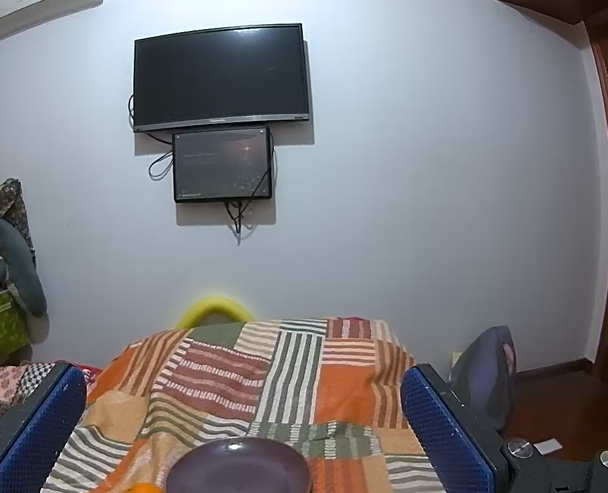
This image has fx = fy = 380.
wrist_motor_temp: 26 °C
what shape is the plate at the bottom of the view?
The plate is round.
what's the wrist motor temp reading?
26 °C
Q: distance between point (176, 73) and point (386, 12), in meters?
0.99
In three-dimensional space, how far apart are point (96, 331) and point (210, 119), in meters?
1.09
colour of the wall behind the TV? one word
White
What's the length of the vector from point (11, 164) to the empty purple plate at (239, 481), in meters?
1.81
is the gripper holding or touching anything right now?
No, nothing between the jaws
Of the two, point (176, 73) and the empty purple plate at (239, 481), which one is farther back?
point (176, 73)
